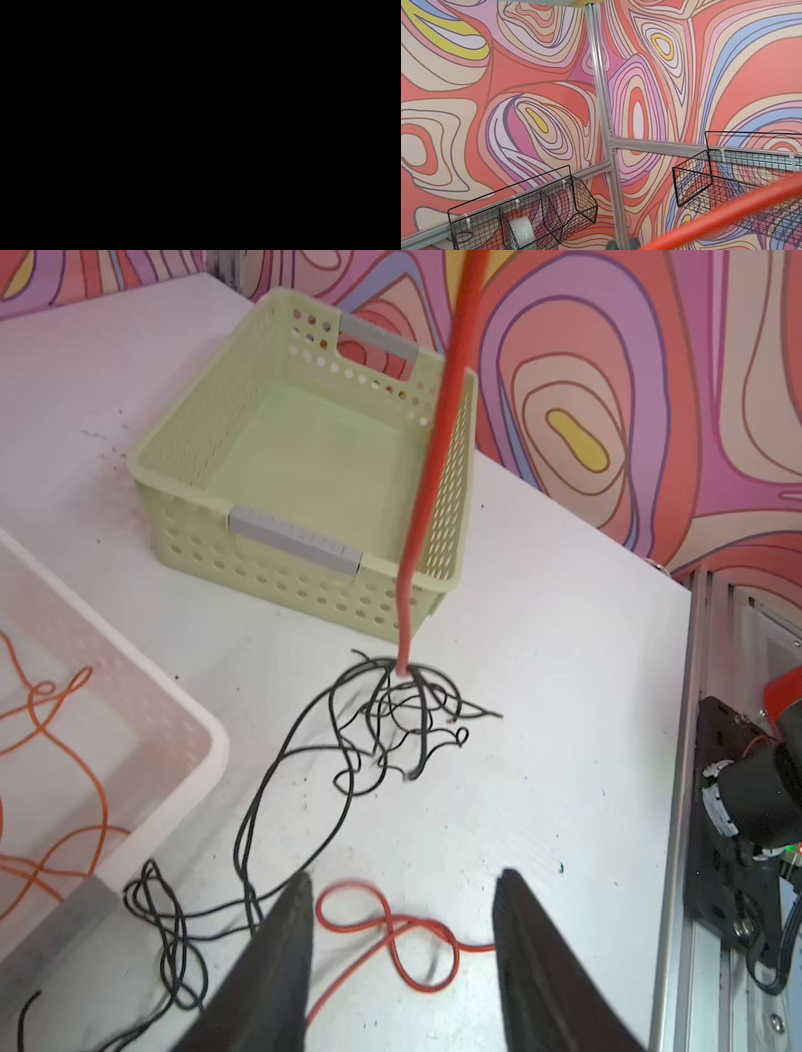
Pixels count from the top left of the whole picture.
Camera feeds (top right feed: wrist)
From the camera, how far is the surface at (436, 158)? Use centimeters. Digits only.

71.3

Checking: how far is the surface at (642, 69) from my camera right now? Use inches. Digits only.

33.5

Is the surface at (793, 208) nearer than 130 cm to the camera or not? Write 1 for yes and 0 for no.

1

